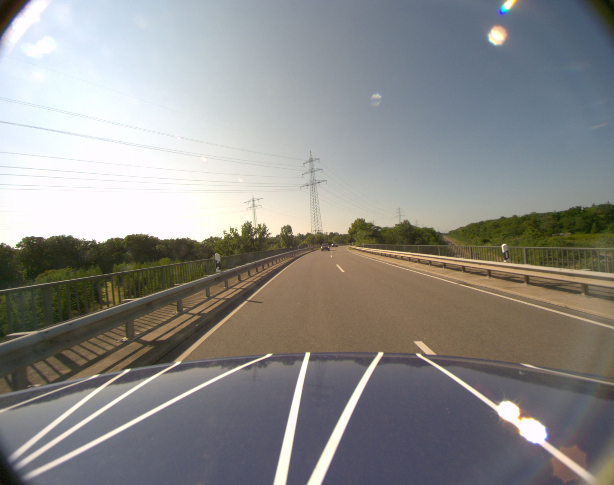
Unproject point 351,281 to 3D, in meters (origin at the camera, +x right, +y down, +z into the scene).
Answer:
(2.06, 1.72, 10.27)

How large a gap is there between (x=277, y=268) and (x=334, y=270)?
12.5 feet

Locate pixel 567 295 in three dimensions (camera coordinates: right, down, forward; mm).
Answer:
(7153, 1399, 5956)

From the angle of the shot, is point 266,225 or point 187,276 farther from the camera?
point 266,225

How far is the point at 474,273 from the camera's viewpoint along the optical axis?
797 centimetres

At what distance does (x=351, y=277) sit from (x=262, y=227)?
17.1 metres

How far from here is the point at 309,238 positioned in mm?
67371

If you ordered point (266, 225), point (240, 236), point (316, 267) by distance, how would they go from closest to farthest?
point (316, 267) < point (266, 225) < point (240, 236)

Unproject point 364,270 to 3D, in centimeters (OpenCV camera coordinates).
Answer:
(359, 166, 1378)

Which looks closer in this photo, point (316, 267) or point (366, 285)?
point (366, 285)

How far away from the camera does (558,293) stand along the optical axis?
243 inches

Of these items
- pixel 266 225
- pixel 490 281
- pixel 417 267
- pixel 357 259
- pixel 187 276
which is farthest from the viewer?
pixel 266 225

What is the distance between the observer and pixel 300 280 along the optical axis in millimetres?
9603

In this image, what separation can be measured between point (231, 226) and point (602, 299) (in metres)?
28.7

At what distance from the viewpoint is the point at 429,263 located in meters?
11.1

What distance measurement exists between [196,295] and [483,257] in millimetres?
10680

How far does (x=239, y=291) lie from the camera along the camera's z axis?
24.6 feet

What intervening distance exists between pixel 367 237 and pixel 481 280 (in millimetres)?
50607

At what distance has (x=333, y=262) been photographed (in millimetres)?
20918

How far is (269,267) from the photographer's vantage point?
14068 millimetres

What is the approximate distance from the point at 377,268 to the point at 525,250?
7963 cm

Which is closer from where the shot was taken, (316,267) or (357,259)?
(316,267)

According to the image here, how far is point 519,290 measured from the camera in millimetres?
6890
